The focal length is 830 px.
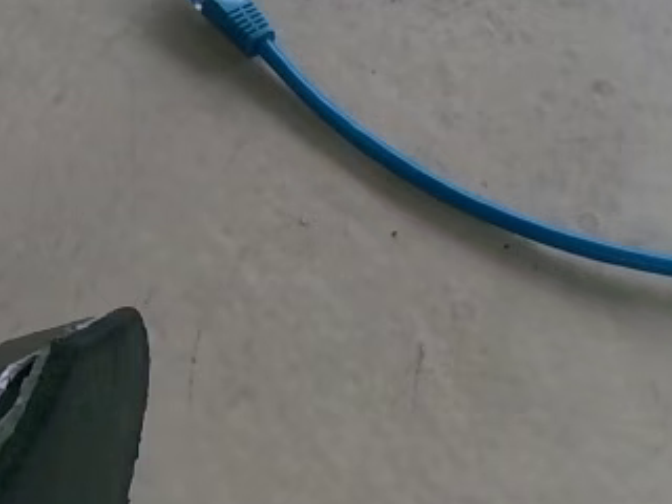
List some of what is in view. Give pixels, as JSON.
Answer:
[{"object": "blue cable", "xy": [521, 221]}]

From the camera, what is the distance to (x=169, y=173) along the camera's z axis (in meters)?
0.20

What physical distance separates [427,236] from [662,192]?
6.2 cm

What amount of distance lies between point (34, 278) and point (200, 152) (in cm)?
4.8

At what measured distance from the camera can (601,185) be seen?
0.20m

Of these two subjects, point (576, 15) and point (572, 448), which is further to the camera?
point (576, 15)

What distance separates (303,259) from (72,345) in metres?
0.11

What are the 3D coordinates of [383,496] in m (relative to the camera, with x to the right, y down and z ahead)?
(0.009, 0.049, 0.166)

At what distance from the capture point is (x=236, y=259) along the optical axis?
0.19 m

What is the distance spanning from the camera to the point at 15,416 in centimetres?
6.9

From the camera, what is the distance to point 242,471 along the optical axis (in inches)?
6.55

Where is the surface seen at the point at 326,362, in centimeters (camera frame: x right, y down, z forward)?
(-0.2, 2.4, 17.7)

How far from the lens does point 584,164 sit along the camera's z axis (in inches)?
8.09

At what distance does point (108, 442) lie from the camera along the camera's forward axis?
3.38 inches

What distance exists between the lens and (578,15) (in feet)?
0.74

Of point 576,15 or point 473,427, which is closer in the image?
point 473,427

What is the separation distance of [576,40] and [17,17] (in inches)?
5.80
